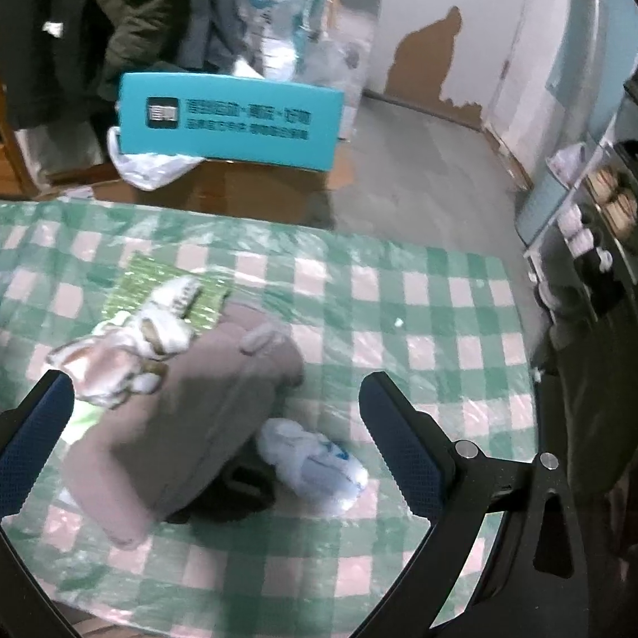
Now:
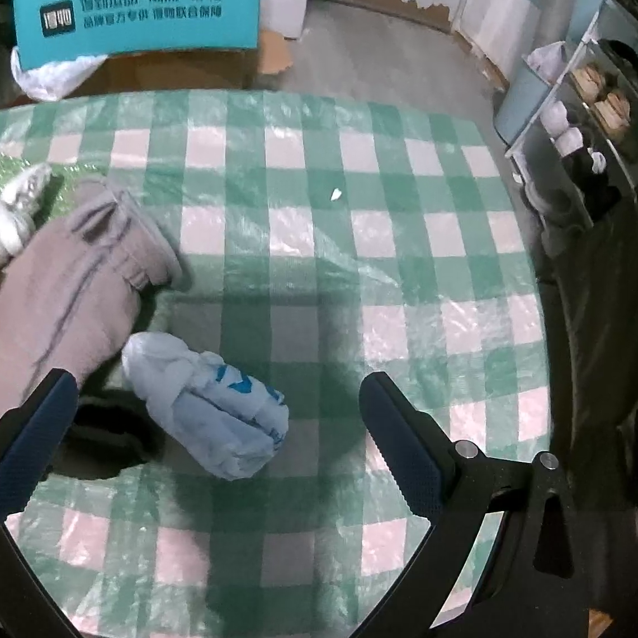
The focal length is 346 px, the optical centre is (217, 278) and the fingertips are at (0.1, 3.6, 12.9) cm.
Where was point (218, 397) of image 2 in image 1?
[330, 463]
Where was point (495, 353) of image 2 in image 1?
[498, 436]
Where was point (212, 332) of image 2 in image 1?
[312, 418]
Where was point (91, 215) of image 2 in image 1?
[259, 338]
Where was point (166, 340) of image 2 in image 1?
[292, 425]
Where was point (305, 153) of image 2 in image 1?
[379, 288]
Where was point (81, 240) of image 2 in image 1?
[246, 353]
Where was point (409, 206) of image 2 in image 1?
[447, 332]
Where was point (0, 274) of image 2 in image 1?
[168, 367]
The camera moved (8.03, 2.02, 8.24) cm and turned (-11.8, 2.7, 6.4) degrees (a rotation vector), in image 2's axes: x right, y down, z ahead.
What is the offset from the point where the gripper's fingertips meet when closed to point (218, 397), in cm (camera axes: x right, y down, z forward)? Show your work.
Same point in image 1: (330, 463)
Lens distortion: too large to triangulate
Depth ≈ 15.2 cm
Right of the camera ≈ 0.0 cm
Down from the camera ≈ 5.5 cm
Offset = (right, down, depth) − fingertips = (0.0, 5.5, 15.2) − (0.1, 3.6, 12.9) = (-0.1, 1.9, 2.3) cm
Would closing now pinch that exact spot? no
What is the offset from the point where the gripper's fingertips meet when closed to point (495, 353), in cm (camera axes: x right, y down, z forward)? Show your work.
Same point in image 1: (498, 436)
Lens distortion: too large to triangulate
Depth ≈ 17.5 cm
Right of the camera ≈ 19.0 cm
Down from the camera ≈ 5.1 cm
Offset = (right, down, depth) − fingertips = (19.0, 5.1, 17.5) − (0.1, 3.6, 12.9) = (18.9, 1.5, 4.6) cm
Would closing now pinch that exact spot? no
